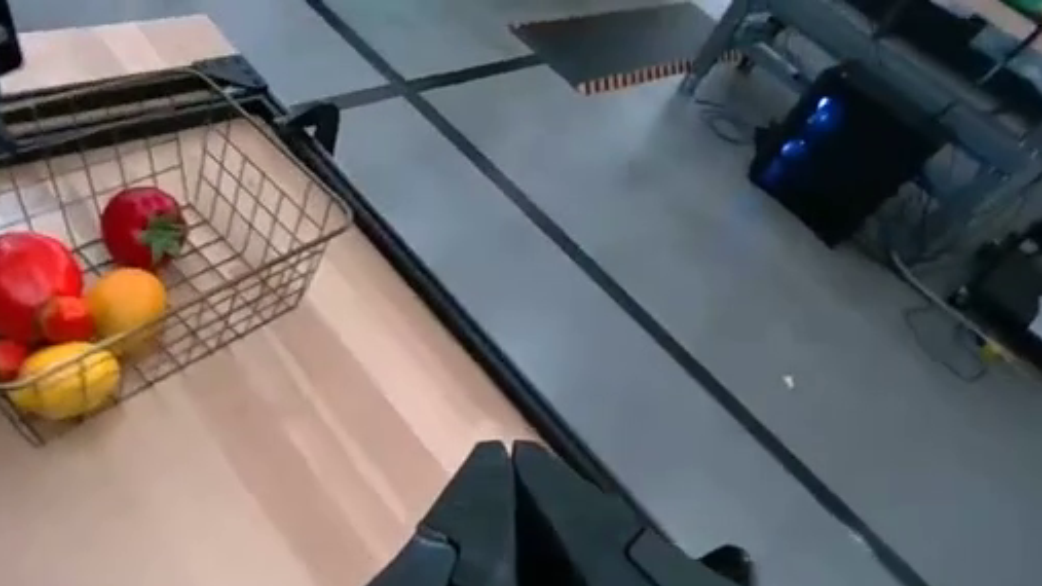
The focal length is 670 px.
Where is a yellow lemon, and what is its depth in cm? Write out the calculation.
Position in the image: (64, 393)
Opposite edges: (64, 344), (64, 418)
Size in the image = 418 - 344 = 74 px
Actual size ≈ 5.3 cm
Depth = focal length × actual size / size in the image = 670 × 5.3 / 74 = 48.0 cm
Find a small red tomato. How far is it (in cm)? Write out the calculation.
Position in the image: (142, 225)
Opposite edges: (101, 228), (185, 228)
Size in the image = 185 - 101 = 84 px
Actual size ≈ 6.6 cm
Depth = focal length × actual size / size in the image = 670 × 6.6 / 84 = 52.6 cm
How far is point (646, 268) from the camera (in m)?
2.278
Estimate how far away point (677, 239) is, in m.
2.424
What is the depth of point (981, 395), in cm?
238.2
